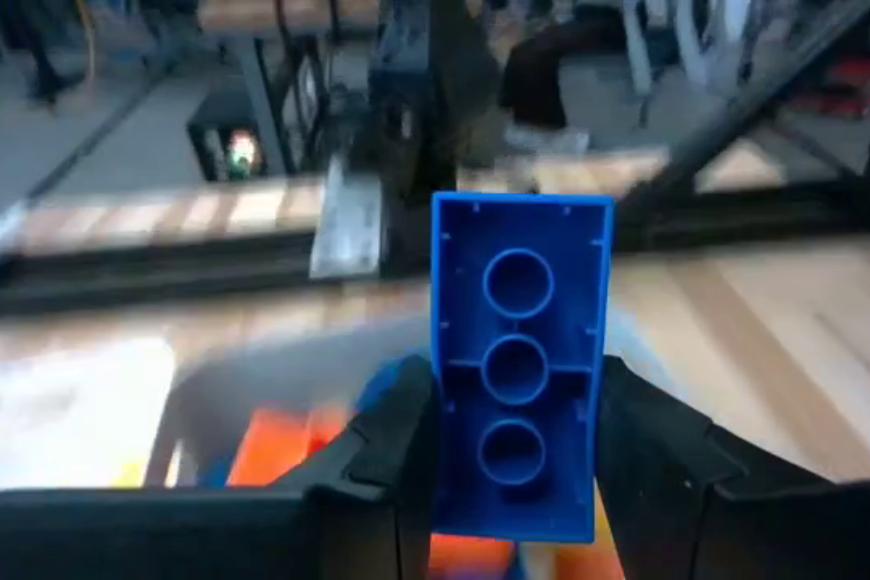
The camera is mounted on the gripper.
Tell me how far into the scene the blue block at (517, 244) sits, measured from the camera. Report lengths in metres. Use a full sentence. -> The camera is separated from the blue block at (517, 244) by 0.097 m.
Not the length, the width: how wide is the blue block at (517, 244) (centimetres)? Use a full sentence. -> To grasp the blue block at (517, 244), the gripper must open about 3.0 cm.
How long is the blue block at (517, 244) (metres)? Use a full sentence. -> The length of the blue block at (517, 244) is about 0.064 m.
